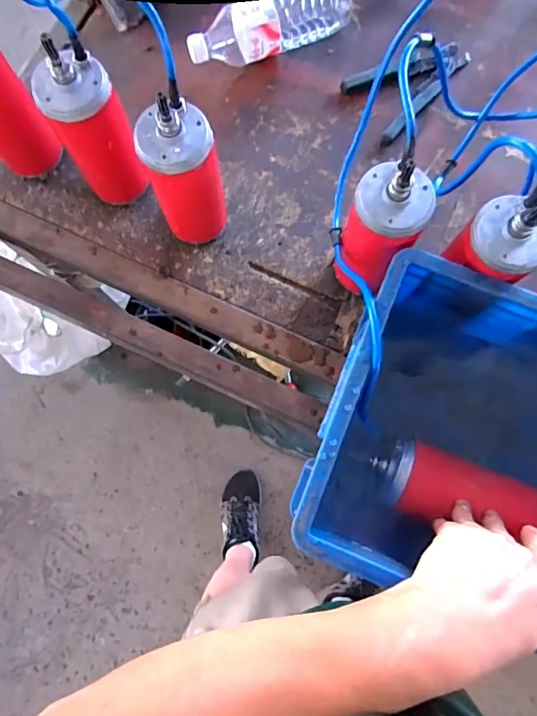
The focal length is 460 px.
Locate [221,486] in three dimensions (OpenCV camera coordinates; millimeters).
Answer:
(-134, 366, 1302)

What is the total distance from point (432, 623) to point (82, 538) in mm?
1192

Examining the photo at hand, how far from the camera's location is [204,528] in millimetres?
1273

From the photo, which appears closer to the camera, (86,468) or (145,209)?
(145,209)

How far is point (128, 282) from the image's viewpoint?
1.911 feet

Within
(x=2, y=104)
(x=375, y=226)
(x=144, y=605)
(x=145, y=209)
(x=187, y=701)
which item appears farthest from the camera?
(x=144, y=605)

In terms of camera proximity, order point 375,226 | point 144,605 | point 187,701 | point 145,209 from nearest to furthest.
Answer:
point 187,701 → point 375,226 → point 145,209 → point 144,605

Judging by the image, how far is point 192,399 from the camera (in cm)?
132.2

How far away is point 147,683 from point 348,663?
0.393 ft

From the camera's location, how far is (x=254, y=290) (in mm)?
588

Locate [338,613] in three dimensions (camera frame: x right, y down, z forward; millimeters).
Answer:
(47, 172, 308)

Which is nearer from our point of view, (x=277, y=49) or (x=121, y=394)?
(x=277, y=49)

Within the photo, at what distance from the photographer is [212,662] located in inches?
10.77

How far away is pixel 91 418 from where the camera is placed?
132.1 centimetres

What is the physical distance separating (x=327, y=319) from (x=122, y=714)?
44.7cm

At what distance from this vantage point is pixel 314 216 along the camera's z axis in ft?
1.991

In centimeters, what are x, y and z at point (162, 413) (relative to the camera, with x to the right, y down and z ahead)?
(-30.4, 15.9, 131.3)

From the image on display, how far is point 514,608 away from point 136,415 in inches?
44.51

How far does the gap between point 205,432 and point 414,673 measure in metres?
1.063

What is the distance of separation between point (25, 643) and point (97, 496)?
1.345ft

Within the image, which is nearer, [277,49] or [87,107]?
[87,107]

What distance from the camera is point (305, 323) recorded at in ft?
1.928

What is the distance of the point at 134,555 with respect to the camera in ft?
4.115
